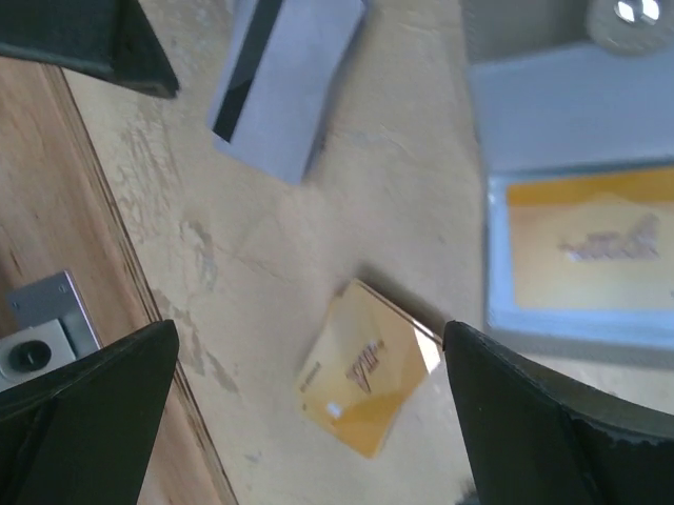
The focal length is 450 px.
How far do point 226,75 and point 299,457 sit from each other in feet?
0.773

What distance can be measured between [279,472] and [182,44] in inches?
10.89

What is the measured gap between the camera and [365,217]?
0.227m

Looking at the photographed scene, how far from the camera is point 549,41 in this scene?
140mm

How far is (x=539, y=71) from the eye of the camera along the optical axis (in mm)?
131

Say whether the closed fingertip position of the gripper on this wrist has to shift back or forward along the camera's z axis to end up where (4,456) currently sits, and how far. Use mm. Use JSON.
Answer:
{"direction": "back", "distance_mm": 80}

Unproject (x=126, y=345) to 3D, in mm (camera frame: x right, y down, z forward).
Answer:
(-54, 24, 114)

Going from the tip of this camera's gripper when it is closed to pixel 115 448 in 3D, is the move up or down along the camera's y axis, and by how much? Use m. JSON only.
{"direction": "down", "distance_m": 0.020}

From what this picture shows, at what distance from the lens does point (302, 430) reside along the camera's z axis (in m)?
0.287

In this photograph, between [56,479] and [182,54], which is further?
[182,54]

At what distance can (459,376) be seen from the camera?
5.15 inches

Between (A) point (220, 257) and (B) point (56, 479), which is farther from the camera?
(A) point (220, 257)

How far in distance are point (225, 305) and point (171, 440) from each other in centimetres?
12.7

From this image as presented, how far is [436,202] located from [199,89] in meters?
0.144

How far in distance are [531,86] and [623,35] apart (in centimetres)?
2.8

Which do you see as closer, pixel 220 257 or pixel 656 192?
pixel 656 192

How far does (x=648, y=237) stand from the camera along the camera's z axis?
0.167 metres

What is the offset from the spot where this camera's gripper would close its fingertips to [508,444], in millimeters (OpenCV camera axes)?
(46, 15, -53)

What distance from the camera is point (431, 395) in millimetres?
239

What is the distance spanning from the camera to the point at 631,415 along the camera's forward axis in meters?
0.073

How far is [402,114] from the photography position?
8.04 inches

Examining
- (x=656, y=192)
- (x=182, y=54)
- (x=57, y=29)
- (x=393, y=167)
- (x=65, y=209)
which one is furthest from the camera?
(x=65, y=209)

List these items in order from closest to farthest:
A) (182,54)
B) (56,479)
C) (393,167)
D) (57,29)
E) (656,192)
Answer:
(56,479) → (57,29) → (656,192) → (393,167) → (182,54)

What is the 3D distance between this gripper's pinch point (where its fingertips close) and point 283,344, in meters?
0.131

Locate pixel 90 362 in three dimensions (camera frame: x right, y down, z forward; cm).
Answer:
(-5.6, 2.5, 10.2)

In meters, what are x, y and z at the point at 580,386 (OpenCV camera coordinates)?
(0.049, 0.027, 0.091)

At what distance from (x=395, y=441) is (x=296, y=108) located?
0.618 ft
